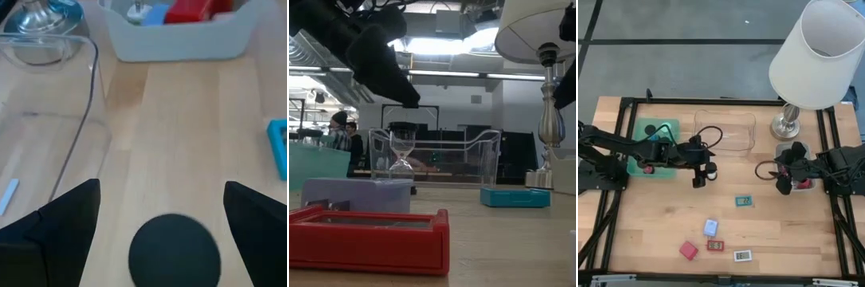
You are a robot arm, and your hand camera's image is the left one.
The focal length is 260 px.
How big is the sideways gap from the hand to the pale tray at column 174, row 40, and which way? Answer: right by 3.7 centimetres
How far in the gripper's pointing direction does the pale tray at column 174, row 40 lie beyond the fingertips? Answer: 25.6 centimetres
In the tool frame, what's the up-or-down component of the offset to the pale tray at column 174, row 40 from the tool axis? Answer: up by 7.0 centimetres
